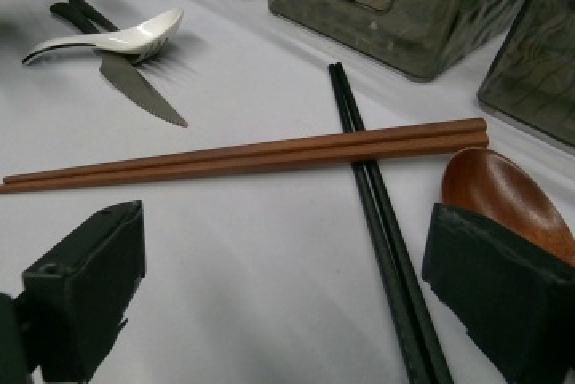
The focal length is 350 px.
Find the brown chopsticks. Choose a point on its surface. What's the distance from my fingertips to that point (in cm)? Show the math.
Where the fingertips would meet: at (276, 219), depth ≈ 11.2 cm
Brown chopsticks: at (246, 157), depth ≈ 17.6 cm
Ahead = object depth - fingertip depth = 17.6 - 11.2 = 6.4 cm
Right of the fingertips ≈ -1.0 cm
Down from the fingertips ≈ -2.6 cm
Straight-line distance = √(ahead² + right² + down²) = √(6.4² + (-1.0)² + (-2.6)²) = 7.0 cm
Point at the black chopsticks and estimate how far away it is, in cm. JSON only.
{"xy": [377, 216], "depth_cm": 15.1}
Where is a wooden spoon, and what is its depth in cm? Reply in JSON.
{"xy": [507, 199], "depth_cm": 13.2}
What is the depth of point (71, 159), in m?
0.20
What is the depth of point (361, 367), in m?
0.12
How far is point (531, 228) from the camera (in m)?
0.13
